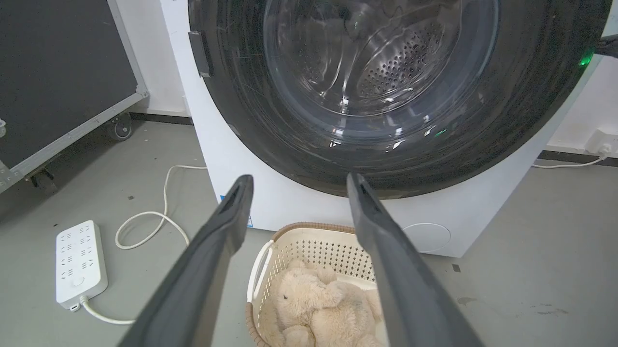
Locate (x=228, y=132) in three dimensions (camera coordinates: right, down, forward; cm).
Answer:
(-14.7, -6.8, 44.6)

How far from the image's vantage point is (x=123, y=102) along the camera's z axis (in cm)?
96.9

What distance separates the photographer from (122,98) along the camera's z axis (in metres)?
0.97

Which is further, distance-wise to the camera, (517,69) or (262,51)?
(262,51)

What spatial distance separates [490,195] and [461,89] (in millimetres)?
222

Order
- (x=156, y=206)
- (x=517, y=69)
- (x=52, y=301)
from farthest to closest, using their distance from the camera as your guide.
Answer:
(x=156, y=206) → (x=52, y=301) → (x=517, y=69)

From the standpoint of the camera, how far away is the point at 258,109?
1.221 ft

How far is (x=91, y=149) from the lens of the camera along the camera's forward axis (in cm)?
101.4

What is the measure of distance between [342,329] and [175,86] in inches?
44.28

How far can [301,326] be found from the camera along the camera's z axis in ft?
1.30

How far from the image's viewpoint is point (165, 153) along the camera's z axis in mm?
970

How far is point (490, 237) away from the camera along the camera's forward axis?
64.4 cm

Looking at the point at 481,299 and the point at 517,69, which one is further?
the point at 481,299

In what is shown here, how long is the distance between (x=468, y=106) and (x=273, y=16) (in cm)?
30.2

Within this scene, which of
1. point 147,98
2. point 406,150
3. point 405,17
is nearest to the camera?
point 405,17

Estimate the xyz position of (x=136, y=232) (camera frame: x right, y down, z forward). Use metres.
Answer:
(-0.482, 0.183, 0.659)

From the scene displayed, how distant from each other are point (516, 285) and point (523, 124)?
1.536ft

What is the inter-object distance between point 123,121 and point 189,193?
1.907ft

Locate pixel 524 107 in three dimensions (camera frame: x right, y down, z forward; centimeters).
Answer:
(27.8, -7.8, 28.8)

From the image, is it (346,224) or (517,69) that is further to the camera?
(346,224)

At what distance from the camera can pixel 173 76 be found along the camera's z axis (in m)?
1.02

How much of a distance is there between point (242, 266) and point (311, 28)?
1.742 feet

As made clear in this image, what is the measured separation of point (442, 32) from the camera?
0.32 m
